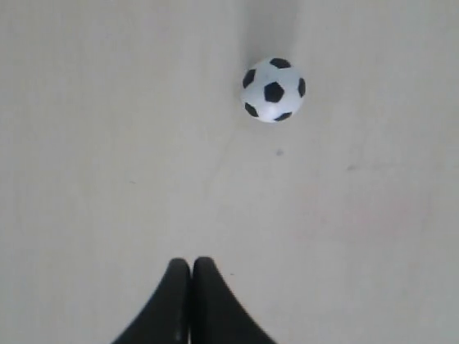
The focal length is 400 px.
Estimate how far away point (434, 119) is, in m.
0.26
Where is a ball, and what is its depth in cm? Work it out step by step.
Position in the image: (273, 89)
Opposite edges: (249, 113), (294, 68)
Span in pixels = √((294 - 249)² + (113 - 68)²) = 64 px
Real span ≈ 3.2 cm
Distance = focal length · real span / span in pixels = 400 · 3.2 / 64 = 20.0 cm
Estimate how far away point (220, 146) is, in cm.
24.5
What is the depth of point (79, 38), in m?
0.22
